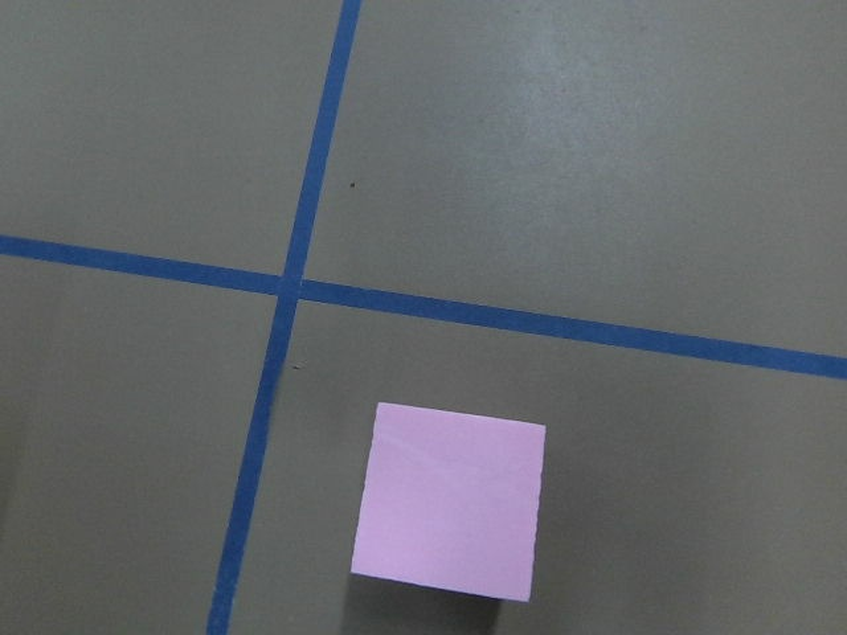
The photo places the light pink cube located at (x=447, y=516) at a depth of 21.7 cm.
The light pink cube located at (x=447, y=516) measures 6.2 cm across.
